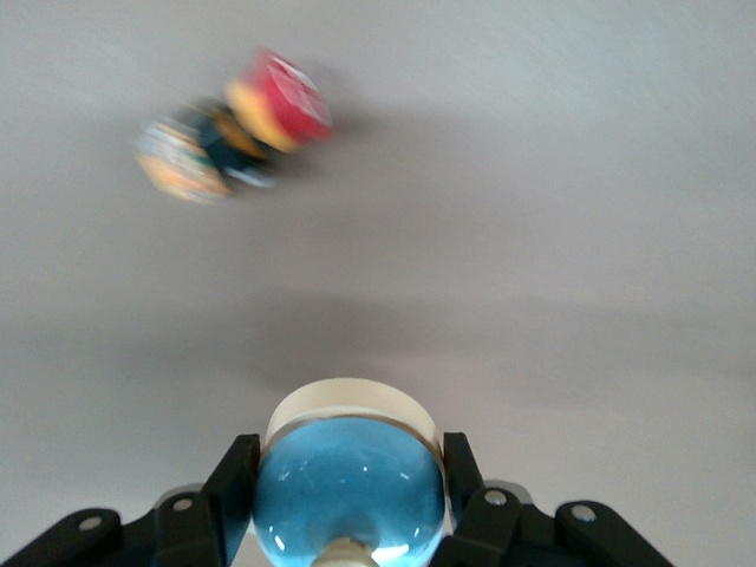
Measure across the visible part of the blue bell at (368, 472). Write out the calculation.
Actual size ≈ 5.3 cm
Endpoints: (259, 472), (444, 472)
Size in pixels = 444 - 259 = 185 px
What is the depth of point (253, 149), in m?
0.209
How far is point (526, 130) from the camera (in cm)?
21.3
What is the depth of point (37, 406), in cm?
31.0
